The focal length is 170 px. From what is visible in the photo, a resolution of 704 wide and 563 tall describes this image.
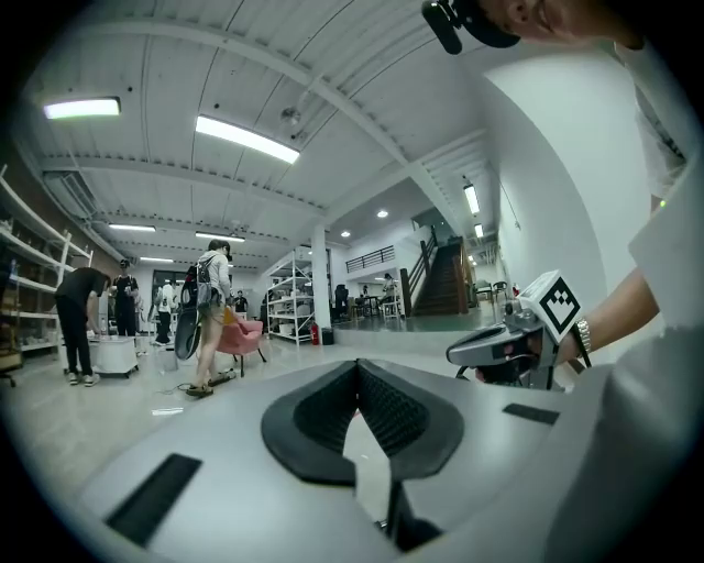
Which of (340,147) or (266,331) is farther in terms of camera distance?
(266,331)

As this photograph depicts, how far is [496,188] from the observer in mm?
2661

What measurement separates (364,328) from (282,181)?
305.8cm

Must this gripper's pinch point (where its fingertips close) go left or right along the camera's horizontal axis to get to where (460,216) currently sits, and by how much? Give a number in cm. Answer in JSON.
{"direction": "right", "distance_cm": 301.9}

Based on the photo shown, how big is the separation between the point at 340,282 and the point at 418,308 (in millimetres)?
2962

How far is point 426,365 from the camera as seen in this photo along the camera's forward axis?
1.56 m

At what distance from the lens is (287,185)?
2.63 metres

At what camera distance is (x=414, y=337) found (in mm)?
2095

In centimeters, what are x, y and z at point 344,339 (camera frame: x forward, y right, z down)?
(306.0, -17.9, 117.5)

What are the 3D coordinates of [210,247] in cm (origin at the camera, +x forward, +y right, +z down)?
(148.2, -158.7, -33.4)

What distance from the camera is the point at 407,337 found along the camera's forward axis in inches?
85.10

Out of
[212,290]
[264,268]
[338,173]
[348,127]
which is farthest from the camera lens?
[264,268]

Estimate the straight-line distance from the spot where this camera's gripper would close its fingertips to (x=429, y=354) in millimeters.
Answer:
2201

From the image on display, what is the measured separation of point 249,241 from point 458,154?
17.810 ft

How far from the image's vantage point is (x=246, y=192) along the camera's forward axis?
235.6 cm

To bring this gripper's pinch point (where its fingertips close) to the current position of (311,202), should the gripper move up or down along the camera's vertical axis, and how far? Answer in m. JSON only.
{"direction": "up", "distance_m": 1.643}

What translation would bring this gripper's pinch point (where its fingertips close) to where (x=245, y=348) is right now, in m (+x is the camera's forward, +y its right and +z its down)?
(1.579, -1.301, 0.785)

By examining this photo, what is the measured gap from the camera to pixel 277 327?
4182mm

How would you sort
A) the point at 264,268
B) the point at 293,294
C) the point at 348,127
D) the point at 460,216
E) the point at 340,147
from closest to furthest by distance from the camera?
the point at 348,127
the point at 340,147
the point at 293,294
the point at 460,216
the point at 264,268

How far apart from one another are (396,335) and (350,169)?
2.73m

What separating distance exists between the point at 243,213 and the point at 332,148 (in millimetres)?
2514

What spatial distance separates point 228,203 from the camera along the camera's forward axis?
2737 mm

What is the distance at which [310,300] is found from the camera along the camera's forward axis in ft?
12.75

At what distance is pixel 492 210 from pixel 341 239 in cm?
506.9

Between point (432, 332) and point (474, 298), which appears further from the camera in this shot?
point (474, 298)

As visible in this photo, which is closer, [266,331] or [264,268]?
[266,331]

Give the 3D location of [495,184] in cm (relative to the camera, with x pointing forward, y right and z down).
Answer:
(256.0, 295.8, -197.1)
